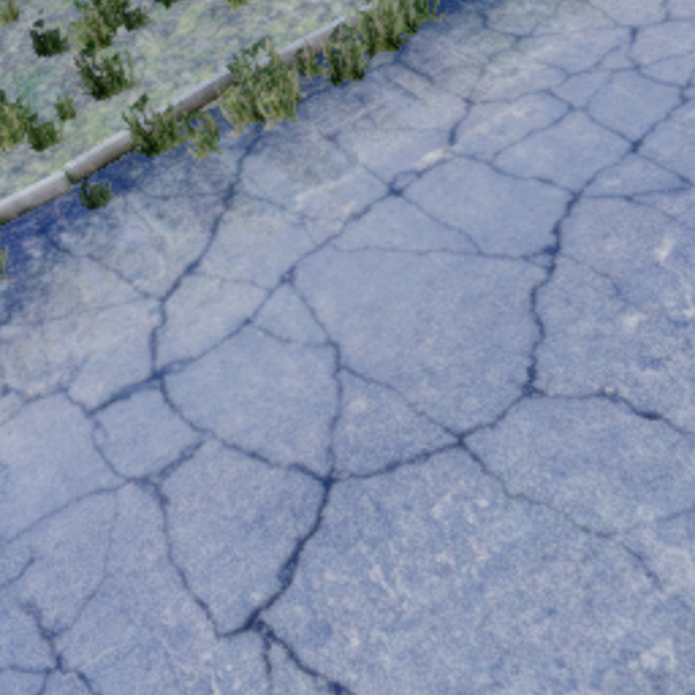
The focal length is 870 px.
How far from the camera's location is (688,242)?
4610 mm

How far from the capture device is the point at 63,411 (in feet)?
14.9

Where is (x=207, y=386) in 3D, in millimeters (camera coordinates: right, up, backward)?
(-736, -184, -4496)

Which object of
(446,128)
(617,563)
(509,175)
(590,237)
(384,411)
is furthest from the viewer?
(446,128)

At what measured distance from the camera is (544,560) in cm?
378

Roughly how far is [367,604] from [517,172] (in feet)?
8.41

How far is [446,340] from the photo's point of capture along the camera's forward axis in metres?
4.46

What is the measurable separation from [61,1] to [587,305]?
5601mm

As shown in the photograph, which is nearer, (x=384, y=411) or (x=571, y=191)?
(x=384, y=411)

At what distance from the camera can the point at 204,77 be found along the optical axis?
6.20 m

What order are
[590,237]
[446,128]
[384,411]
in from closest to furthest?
[384,411] → [590,237] → [446,128]

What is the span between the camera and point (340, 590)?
3798mm

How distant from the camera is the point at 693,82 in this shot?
5.30 meters

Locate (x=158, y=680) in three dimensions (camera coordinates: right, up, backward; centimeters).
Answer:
(-79, -131, -367)

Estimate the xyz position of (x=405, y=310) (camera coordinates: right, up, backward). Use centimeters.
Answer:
(27, 22, -461)

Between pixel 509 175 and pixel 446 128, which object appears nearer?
pixel 509 175

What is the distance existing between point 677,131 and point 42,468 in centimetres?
386

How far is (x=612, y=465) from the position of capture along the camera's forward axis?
3976mm

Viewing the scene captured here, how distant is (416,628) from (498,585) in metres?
0.36

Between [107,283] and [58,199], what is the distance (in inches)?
38.9

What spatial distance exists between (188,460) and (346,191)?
75.4 inches

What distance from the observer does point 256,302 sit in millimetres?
4789
